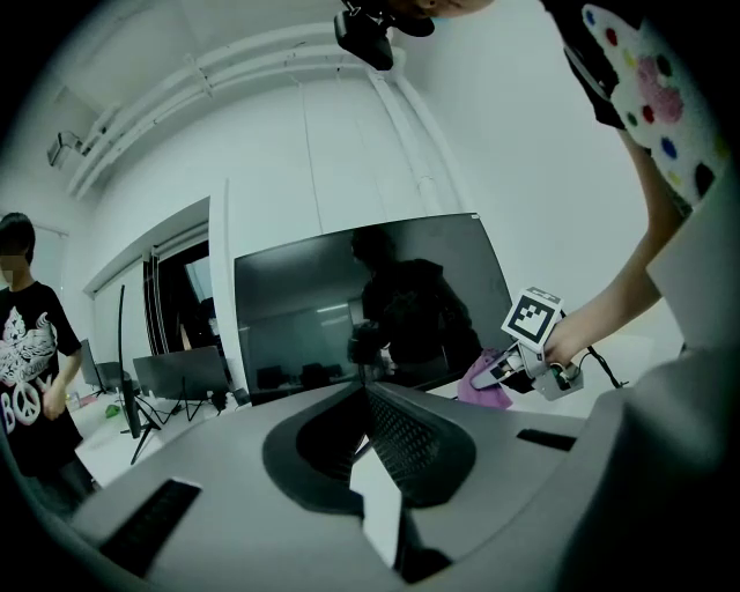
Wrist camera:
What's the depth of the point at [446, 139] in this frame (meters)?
Close to 0.784m.
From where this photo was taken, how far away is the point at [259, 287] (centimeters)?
About 34.3cm from the camera.
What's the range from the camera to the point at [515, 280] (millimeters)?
748mm or so.
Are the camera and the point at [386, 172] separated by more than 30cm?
Yes
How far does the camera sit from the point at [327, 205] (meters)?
Close to 0.770m.
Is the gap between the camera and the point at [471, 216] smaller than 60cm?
Yes
